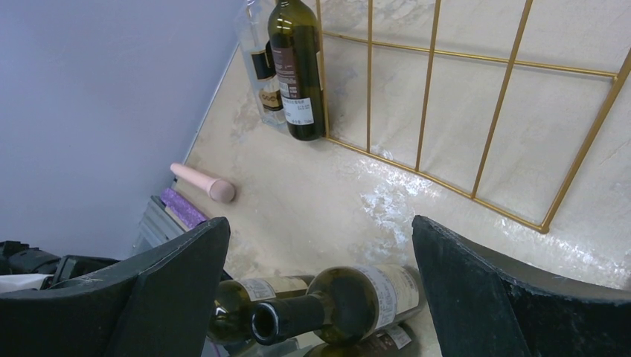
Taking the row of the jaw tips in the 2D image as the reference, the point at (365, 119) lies above it.
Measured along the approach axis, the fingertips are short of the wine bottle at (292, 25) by 38.0 centimetres.
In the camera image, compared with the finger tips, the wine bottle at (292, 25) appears higher.
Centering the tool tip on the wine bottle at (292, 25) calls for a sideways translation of 3.7 centimetres to the left.
